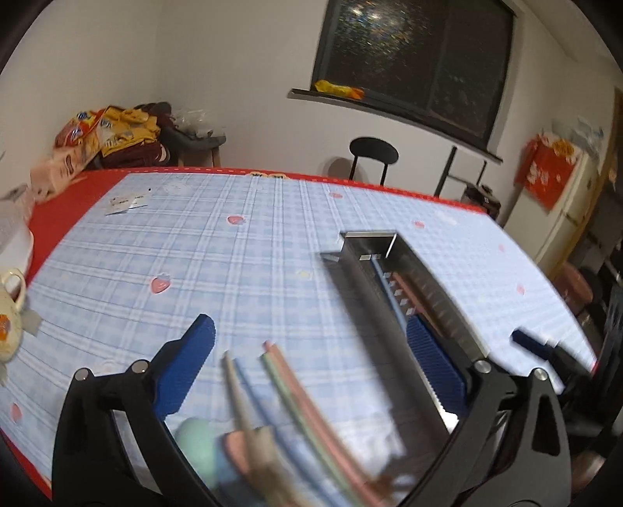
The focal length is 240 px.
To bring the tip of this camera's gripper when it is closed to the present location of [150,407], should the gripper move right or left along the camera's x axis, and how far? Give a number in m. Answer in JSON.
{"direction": "left", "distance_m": 0.044}

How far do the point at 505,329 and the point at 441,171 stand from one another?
139.5 cm

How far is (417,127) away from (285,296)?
135.9 centimetres

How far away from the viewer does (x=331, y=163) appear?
1.276 m

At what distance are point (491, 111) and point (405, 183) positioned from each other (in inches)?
40.18

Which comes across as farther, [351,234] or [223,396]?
[351,234]

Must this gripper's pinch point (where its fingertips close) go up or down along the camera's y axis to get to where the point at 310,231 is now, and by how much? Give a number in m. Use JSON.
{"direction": "up", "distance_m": 0.065}

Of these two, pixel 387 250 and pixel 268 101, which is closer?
pixel 387 250

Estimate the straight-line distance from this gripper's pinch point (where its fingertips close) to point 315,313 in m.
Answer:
0.123

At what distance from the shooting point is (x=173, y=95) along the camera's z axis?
34.68 inches

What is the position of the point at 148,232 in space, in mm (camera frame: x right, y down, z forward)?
(-243, -27, 297)

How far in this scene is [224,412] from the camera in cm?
14.9

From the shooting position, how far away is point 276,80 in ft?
3.138

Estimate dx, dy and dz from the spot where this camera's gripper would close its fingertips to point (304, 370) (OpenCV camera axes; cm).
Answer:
(-0.6, 7.2, 6.5)

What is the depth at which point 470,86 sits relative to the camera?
3.599 ft

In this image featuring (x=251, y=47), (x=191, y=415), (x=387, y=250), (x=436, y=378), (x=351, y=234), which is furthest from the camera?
(x=251, y=47)

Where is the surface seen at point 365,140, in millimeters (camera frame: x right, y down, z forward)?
(259, -526, 1047)

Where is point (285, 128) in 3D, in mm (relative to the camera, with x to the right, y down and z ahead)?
(-137, -625, 1122)

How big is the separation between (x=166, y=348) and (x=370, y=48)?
1.505 m

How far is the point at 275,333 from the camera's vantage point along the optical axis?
221 mm

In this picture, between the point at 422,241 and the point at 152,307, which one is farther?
the point at 422,241

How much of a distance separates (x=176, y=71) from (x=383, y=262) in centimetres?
129.3

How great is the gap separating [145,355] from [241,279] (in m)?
0.140

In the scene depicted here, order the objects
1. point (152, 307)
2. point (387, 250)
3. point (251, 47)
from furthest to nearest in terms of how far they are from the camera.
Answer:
point (251, 47) > point (387, 250) > point (152, 307)

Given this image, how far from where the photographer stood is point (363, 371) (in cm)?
20.3

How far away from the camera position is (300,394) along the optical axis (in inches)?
6.82

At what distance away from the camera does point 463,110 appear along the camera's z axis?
122.0 centimetres
